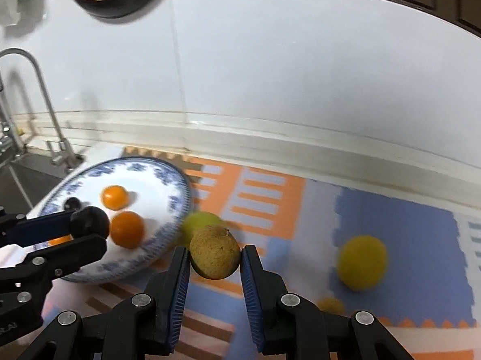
Prompt: Is the brown-yellow round fruit located at (214, 247)'s width under 4 centimeters? Write 1 for yes and 0 for no.
Response: 1

Prompt: I'm trying to figure out if the brown-yellow round fruit located at (214, 247) or the plate located at (157, 187) is closer to the camera. Which?
Response: brown-yellow round fruit

